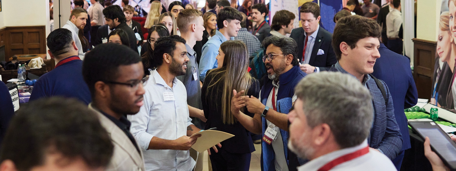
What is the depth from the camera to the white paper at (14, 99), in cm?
325.2
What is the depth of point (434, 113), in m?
3.422
